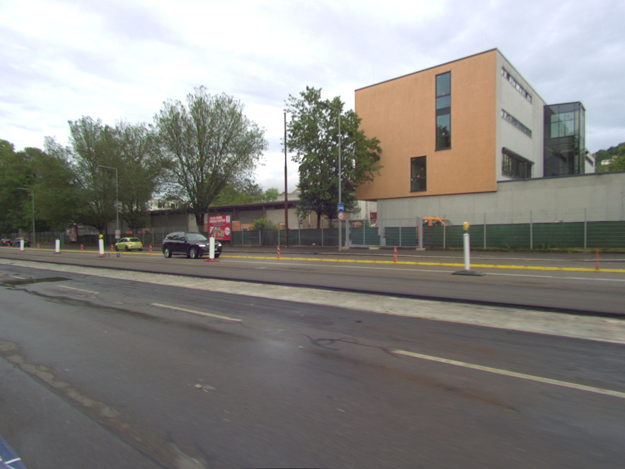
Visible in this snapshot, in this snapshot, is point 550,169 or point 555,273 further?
point 550,169

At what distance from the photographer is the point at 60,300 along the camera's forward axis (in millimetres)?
9647

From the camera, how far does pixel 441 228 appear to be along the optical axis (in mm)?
26585

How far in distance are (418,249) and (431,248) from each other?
95 cm

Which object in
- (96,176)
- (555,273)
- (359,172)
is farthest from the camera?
(96,176)

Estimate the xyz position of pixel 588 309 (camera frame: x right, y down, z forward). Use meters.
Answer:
(4.76, 1.26, 7.03)

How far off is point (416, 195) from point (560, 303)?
2630cm

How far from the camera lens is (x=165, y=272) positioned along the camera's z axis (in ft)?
53.5

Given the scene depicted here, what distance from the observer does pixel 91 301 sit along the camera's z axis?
9.39 meters

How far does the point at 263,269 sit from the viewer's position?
15.6 m

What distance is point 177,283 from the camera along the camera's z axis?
1306cm

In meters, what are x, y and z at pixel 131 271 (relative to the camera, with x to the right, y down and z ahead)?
(-8.23, 1.65, 17.27)

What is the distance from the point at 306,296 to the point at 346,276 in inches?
115

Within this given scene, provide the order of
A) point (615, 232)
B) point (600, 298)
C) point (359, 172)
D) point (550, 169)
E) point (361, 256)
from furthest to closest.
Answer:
point (550, 169) > point (359, 172) > point (361, 256) > point (615, 232) > point (600, 298)

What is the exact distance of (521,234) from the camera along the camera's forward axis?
23.6 meters

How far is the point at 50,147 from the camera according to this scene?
5658 cm

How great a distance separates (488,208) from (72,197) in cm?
5130

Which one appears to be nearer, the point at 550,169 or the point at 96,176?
the point at 550,169

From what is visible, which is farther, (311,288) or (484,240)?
(484,240)

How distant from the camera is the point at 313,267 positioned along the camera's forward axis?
55.2 ft

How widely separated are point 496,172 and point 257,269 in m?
21.4

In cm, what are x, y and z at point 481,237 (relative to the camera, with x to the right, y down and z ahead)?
(1050, 20, 2503)

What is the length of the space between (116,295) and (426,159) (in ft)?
90.5
